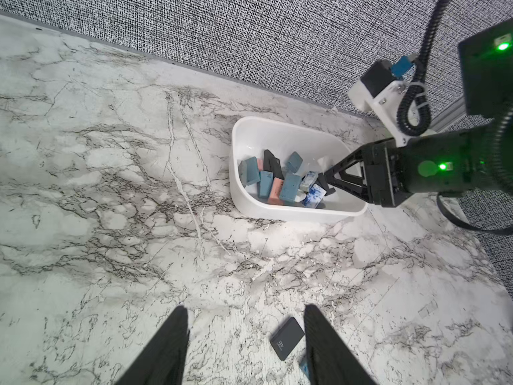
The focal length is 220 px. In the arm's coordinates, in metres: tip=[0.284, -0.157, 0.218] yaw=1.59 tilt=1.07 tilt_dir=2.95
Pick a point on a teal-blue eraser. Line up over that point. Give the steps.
Teal-blue eraser: pixel (251, 162)
Spot straight below the gripper: (178, 329)
Gap right in the picture: about 0.086 m
Gap up in the picture: about 0.230 m
Picture right, in the arm's axes = (cos(yaw), sin(yaw)) = (cos(1.59), sin(1.59)) = (-0.019, 1.000)
Picture up, in the arm's axes = (-sin(yaw), cos(yaw)) = (-1.000, -0.019)
Move = gap right * picture right + gap up * picture up = 0.086 * (-0.019, 1.000) + 0.230 * (-1.000, -0.019) = (-0.232, 0.082) m
New position = tip + move = (0.284, -0.157) + (-0.232, 0.082) = (0.052, -0.075) m
Distance to move = sqrt((-0.232)^2 + 0.082^2) = 0.246 m
Lined up to begin with (within 0.02 m)? 0.246 >= 0.02, so no
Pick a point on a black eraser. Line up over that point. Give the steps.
Black eraser: pixel (289, 333)
Spot straight below the gripper: (178, 329)
Gap right in the picture: about 0.142 m
Gap up in the picture: about -0.004 m
Picture right, in the arm's axes = (cos(yaw), sin(yaw)) = (cos(1.59), sin(1.59)) = (-0.019, 1.000)
Picture up, in the arm's axes = (-sin(yaw), cos(yaw)) = (-1.000, -0.019)
Move = gap right * picture right + gap up * picture up = 0.142 * (-0.019, 1.000) + (-0.004) * (-1.000, -0.019) = (0.001, 0.142) m
New position = tip + move = (0.284, -0.157) + (0.001, 0.142) = (0.285, -0.015) m
Distance to move = sqrt(0.001^2 + 0.142^2) = 0.142 m
Lined up to begin with (within 0.02 m)? 0.142 >= 0.02, so no
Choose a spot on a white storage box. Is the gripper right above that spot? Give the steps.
White storage box: pixel (258, 134)
Spot straight below the gripper: (178, 329)
Gap right in the picture: about 0.096 m
Gap up in the picture: about 0.283 m
Picture right, in the arm's axes = (cos(yaw), sin(yaw)) = (cos(1.59), sin(1.59)) = (-0.019, 1.000)
Picture up, in the arm's axes = (-sin(yaw), cos(yaw)) = (-1.000, -0.019)
Move = gap right * picture right + gap up * picture up = 0.096 * (-0.019, 1.000) + 0.283 * (-1.000, -0.019) = (-0.285, 0.091) m
New position = tip + move = (0.284, -0.157) + (-0.285, 0.091) = (-0.001, -0.066) m
Distance to move = sqrt((-0.285)^2 + 0.091^2) = 0.299 m
Lined up (within 0.02 m)? 0.299 >= 0.02, so no
